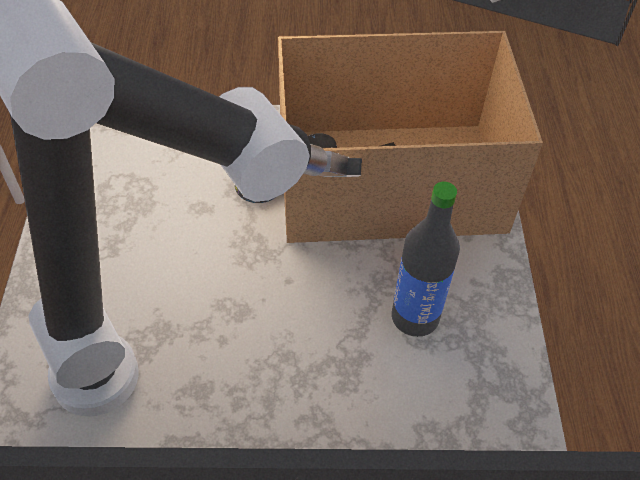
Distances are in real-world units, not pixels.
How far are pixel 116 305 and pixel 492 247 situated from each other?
2.037 feet

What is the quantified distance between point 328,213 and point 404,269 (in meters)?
0.202

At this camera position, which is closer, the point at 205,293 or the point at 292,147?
the point at 292,147

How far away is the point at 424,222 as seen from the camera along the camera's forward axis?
1006mm

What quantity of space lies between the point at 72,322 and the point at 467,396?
1.850 ft

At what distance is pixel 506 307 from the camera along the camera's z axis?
47.46 inches

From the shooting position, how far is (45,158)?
734 mm

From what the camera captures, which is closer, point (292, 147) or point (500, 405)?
point (292, 147)

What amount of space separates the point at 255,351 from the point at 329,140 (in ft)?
1.324

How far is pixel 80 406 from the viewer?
3.459ft

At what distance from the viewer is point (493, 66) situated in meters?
1.329

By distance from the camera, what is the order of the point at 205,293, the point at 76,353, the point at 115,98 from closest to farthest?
the point at 115,98
the point at 76,353
the point at 205,293

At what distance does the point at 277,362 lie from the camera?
1138 mm

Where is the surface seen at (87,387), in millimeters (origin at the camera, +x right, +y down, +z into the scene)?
(-325, 206, 1061)

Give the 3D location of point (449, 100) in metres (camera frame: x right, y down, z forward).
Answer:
(0.236, -0.254, 1.386)

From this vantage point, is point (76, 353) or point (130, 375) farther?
point (130, 375)

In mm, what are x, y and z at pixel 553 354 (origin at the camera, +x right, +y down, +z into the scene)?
(605, 297, 1969)

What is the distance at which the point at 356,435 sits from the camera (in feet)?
3.518

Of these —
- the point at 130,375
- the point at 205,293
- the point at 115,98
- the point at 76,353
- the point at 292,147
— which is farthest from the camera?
the point at 205,293

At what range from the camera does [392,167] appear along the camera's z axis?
1139 millimetres

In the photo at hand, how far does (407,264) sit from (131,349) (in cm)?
42.0

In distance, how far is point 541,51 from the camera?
8.850 ft

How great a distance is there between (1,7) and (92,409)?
1.927ft
